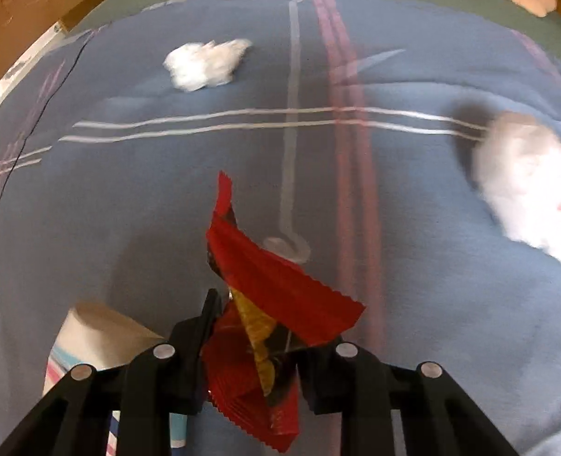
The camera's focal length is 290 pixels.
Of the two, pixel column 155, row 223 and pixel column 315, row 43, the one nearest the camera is pixel column 155, row 223.
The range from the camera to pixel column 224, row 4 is 0.266 metres.
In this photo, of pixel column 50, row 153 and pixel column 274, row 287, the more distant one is pixel column 50, row 153.
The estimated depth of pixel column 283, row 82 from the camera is 0.185 metres.
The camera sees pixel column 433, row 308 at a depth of 0.117 metres.
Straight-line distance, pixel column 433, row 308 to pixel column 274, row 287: 0.086 metres.
